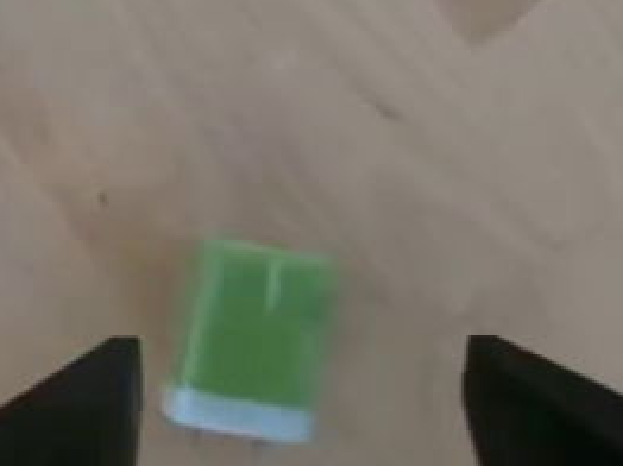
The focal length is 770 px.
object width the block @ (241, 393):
0.028 m
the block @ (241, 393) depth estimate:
0.146 m
